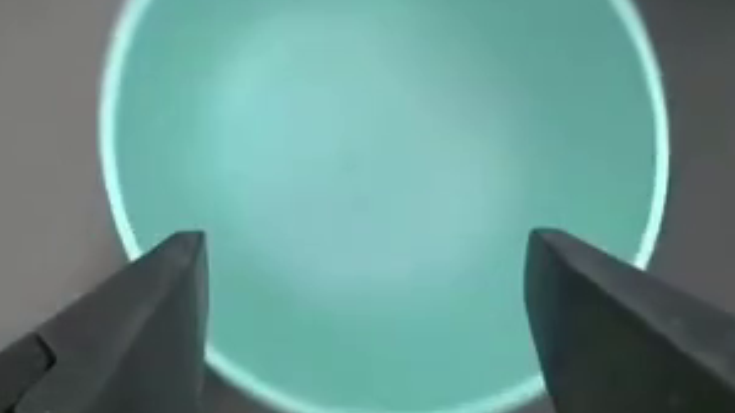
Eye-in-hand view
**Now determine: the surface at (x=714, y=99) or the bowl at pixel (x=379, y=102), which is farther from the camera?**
surface at (x=714, y=99)

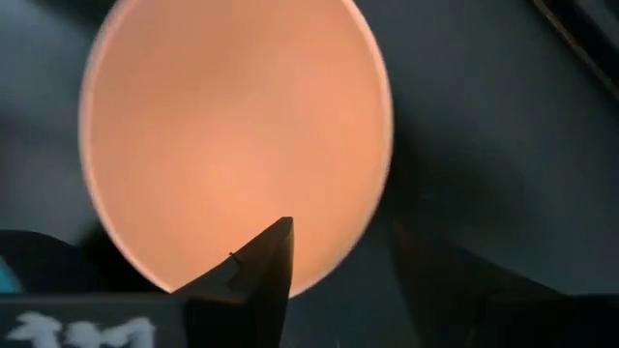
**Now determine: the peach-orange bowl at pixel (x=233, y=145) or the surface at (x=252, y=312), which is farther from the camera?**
peach-orange bowl at pixel (x=233, y=145)

